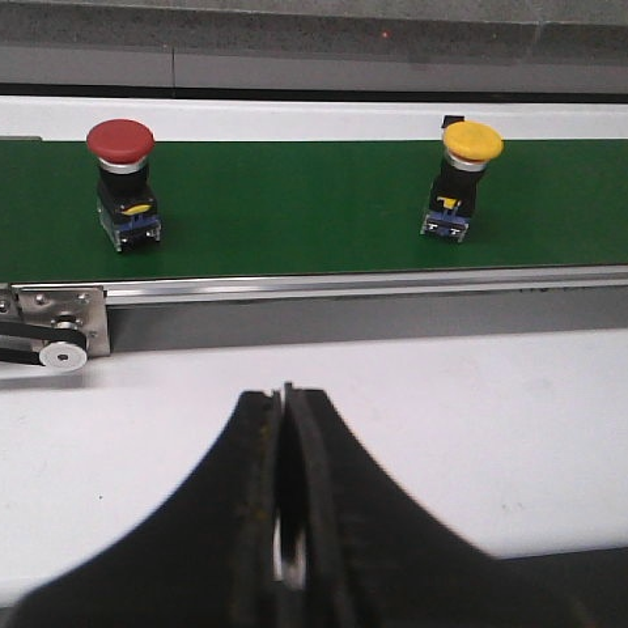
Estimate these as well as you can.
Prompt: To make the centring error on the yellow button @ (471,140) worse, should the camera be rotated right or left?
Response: left

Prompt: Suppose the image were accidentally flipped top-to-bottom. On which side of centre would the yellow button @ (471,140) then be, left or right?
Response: right

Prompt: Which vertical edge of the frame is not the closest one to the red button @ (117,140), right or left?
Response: right

